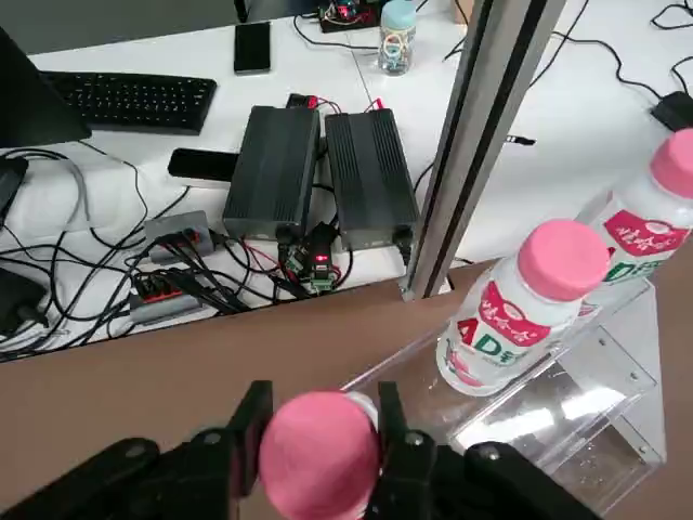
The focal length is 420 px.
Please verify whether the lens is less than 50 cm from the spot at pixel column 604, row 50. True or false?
False.
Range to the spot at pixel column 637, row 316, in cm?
40.4 cm.
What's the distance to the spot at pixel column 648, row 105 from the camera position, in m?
0.804 m.
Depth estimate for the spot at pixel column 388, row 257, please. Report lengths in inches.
25.9 in.
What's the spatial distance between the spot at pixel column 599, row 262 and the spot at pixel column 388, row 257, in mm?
455 mm.
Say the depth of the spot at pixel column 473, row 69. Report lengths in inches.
11.3 in.
